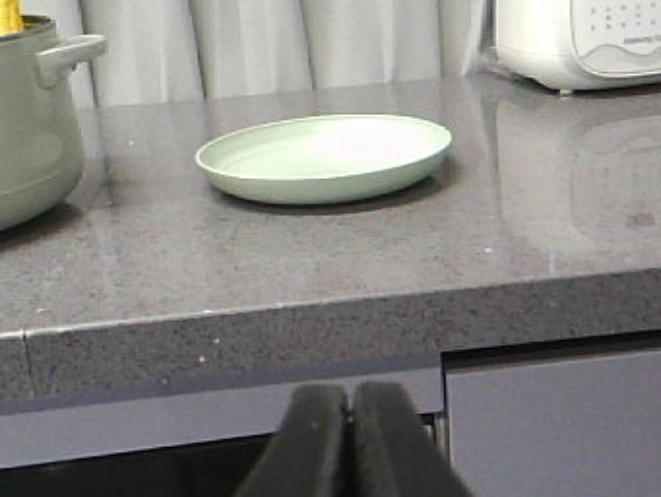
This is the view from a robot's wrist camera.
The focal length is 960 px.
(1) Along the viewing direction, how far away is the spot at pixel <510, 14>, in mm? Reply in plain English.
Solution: From where the picture was taken, the spot at pixel <510, 14> is about 1030 millimeters away.
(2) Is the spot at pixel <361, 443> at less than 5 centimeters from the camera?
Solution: no
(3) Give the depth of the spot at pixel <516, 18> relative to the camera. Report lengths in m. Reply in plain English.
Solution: In this image, the depth of the spot at pixel <516, 18> is roughly 1.014 meters.
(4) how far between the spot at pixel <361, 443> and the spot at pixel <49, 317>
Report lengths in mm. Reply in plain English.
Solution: Going straight from the spot at pixel <361, 443> to the spot at pixel <49, 317> covers 471 millimeters.
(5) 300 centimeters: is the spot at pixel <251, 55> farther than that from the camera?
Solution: no
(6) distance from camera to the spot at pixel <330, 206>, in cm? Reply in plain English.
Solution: The camera sees the spot at pixel <330, 206> at a depth of 68.9 centimeters.
